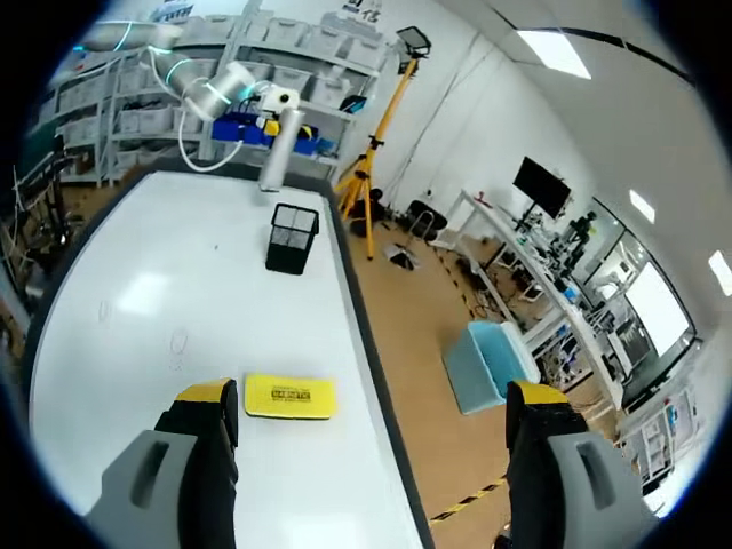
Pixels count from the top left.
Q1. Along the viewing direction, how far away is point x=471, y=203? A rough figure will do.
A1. approx. 80 in

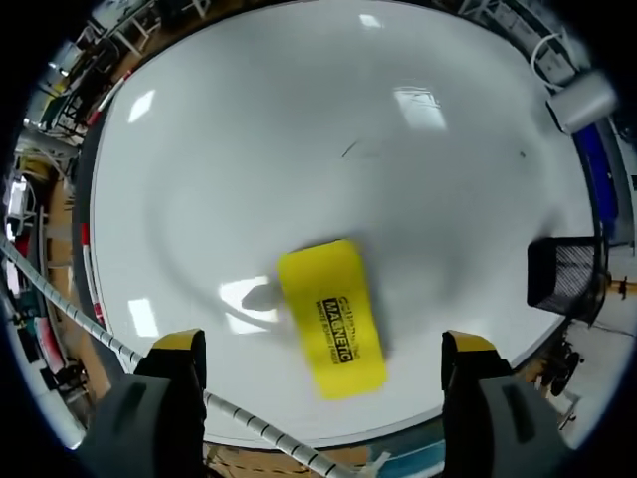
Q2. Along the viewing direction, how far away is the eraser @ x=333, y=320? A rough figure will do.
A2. approx. 5 in

